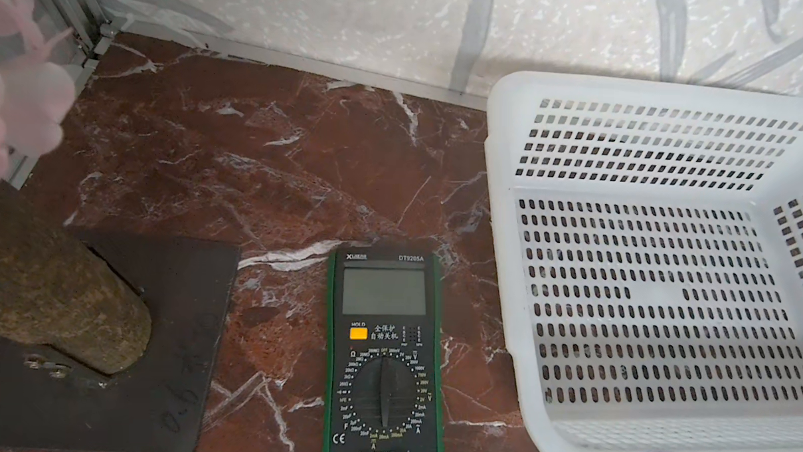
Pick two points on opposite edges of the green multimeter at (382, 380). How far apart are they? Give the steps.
Actual size ≈ 7.7 cm
Edge pixels: (327, 380), (439, 380)
Size in the image = 439 − 327 = 112 px
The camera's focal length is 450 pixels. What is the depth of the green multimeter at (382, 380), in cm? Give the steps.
Distance = focal length × actual size / size in the image = 450 × 7.7 / 112 = 30.9 cm
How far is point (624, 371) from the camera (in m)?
0.364
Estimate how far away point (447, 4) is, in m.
0.416
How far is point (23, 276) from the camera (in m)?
0.192
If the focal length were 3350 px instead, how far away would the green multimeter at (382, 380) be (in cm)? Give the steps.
Distance = focal length × actual size / size in the image = 3350 × 7.7 / 112 = 230.3 cm
